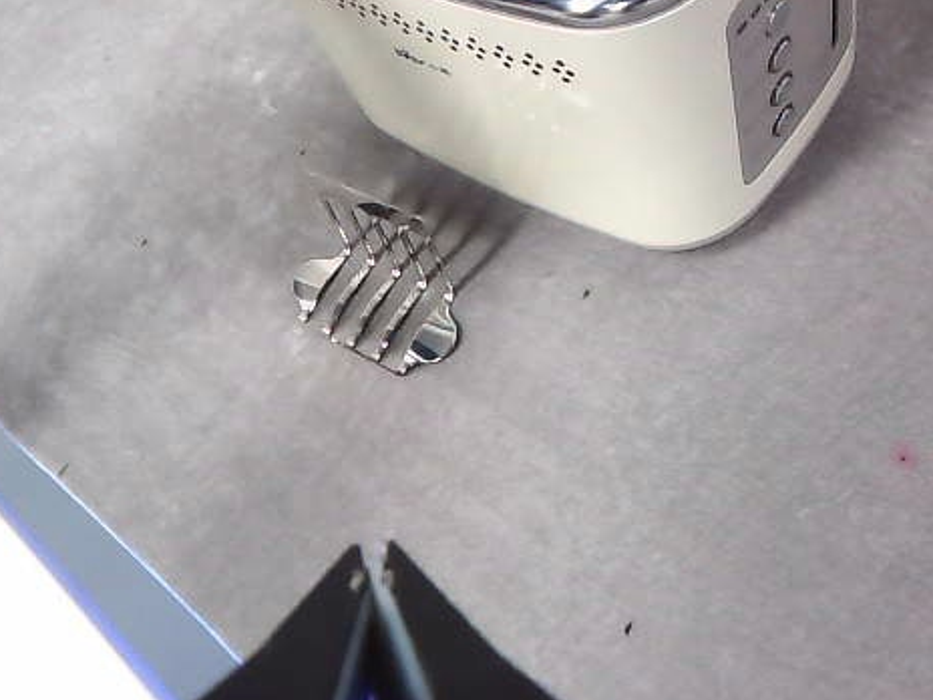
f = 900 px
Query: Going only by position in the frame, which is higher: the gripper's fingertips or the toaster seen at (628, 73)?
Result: The toaster seen at (628, 73)
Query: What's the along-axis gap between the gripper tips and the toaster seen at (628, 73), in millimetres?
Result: Approx. 231 mm
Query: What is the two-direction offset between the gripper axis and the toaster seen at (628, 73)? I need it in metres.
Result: 0.09 m to the right, 0.06 m up
